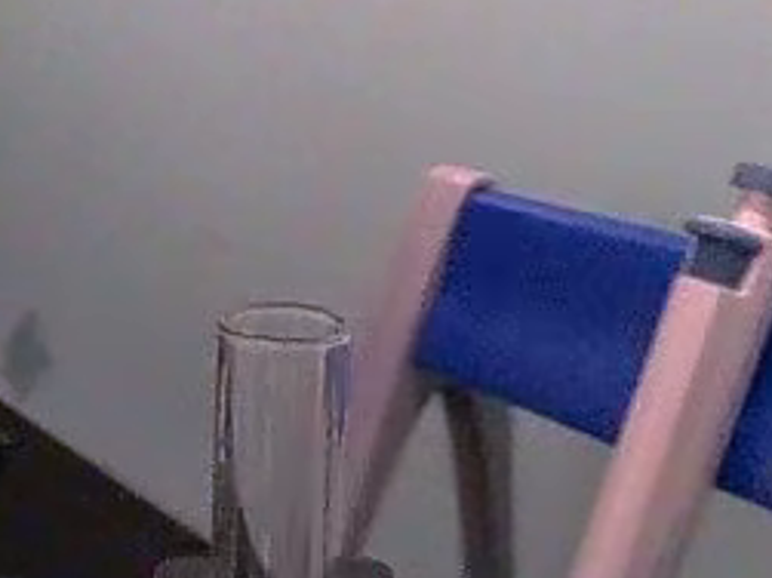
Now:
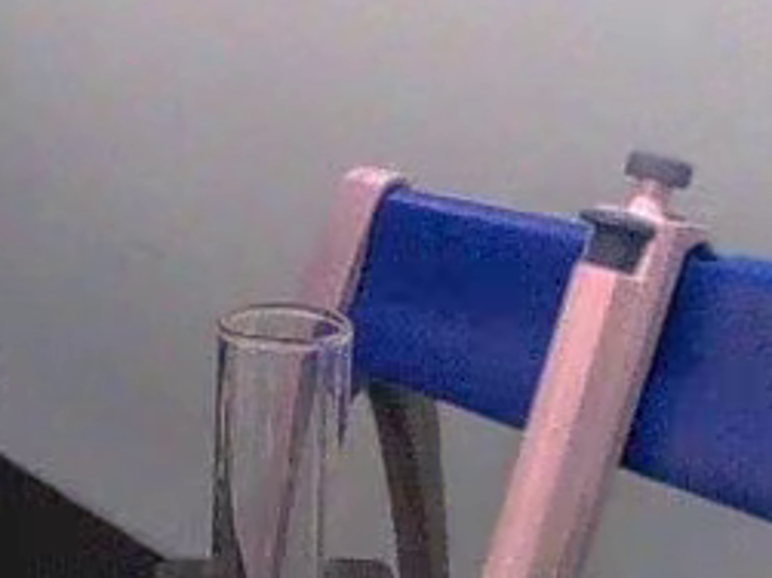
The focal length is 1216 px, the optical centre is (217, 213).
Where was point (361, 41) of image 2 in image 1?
[441, 35]
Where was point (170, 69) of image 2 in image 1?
[242, 57]
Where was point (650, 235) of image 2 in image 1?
[756, 249]
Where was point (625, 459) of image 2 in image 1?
[722, 479]
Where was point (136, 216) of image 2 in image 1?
[201, 204]
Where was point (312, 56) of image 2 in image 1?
[389, 49]
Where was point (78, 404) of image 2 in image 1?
[134, 390]
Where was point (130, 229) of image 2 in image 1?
[194, 216]
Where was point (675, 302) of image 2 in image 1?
out of view
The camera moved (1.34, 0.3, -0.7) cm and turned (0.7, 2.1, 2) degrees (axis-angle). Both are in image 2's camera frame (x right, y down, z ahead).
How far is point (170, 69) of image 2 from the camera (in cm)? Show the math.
In image 1: (242, 57)
Lens distortion: small
With the camera's turn undone = (242, 57) rotated by (-0.7, -2.1, -2) degrees = (192, 72)
Shift in x = 192 − 170 = 22 px
Pixels from centre = 192 − 217 = -25 px
Depth = (focal length × move right − pixels from centre × move ahead) ÷ shift = (1216 × 1.34 − (-25) × (-0.7)) ÷ 22 = (1629.44 − 17.5) ÷ 22 = 1611.94 ÷ 22 = 73.3 cm
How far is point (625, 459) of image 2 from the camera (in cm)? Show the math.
In image 1: (722, 479)
Lens distortion: small
With the camera's turn undone = (722, 479) rotated by (-0.7, -2.1, -2) degrees = (681, 474)
Shift in x = 681 − 625 = 56 px
Pixels from centre = 681 − 217 = 464 px
Depth = (focal length × move right − pixels from centre × move ahead) ÷ shift = (1216 × 1.34 − 464 × (-0.7)) ÷ 56 = (1629.44 − (-324.8)) ÷ 56 = 1954.24 ÷ 56 = 34.9 cm
